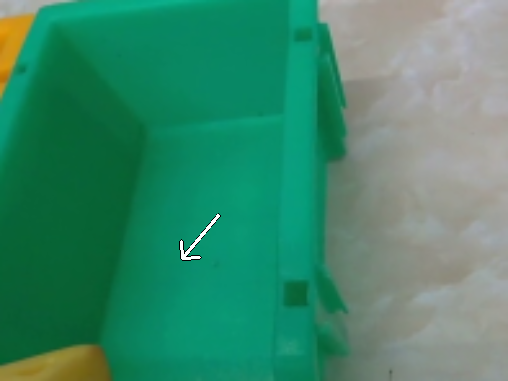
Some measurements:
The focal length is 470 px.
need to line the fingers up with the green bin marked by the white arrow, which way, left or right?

left

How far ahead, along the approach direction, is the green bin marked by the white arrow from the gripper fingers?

around 11.0 cm

